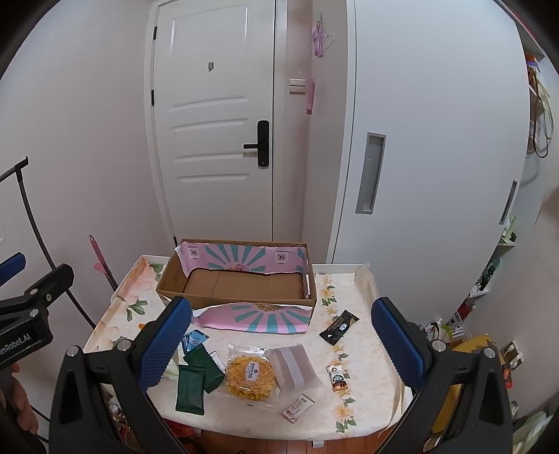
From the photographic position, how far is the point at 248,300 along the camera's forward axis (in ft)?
1.195

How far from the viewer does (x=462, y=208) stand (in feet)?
1.565

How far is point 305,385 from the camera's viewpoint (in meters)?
0.293

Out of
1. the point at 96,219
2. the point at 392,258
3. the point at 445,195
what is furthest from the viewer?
the point at 96,219

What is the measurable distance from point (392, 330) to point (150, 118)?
148.6 centimetres

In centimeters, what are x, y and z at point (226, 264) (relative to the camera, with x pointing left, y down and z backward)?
(13.5, 6.5, -53.2)

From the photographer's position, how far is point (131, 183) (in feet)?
3.329

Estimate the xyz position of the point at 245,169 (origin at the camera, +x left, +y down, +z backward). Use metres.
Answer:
(0.203, -0.409, -1.223)

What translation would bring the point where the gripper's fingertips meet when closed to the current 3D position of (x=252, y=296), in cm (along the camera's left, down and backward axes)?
(6.7, 10.1, -36.4)

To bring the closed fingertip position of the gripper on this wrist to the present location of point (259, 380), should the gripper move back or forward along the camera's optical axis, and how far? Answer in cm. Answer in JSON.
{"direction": "forward", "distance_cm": 17.3}

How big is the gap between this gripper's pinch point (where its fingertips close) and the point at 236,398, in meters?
0.297

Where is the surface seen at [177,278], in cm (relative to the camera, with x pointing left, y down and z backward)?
(24.0, 9.3, -45.7)

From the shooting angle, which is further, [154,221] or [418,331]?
[154,221]

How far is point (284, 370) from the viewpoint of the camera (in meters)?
0.310

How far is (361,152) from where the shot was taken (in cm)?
41.8

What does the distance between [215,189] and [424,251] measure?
46.66 inches

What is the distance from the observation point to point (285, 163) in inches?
47.15

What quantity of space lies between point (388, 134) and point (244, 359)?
54.2 centimetres

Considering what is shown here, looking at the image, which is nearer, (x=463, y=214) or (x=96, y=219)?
(x=463, y=214)

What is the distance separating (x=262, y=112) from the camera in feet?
3.387

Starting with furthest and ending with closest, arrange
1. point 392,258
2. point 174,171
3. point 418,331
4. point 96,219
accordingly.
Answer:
1. point 174,171
2. point 96,219
3. point 392,258
4. point 418,331

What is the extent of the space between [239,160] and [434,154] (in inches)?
40.77

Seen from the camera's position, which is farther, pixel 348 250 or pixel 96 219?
pixel 96 219

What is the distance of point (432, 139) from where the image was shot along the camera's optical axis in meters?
0.381

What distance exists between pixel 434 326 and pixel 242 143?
4.725 ft

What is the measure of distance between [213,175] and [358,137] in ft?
3.399

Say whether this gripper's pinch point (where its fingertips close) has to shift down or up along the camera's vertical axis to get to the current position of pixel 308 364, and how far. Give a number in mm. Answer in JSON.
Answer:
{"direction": "down", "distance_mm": 183}
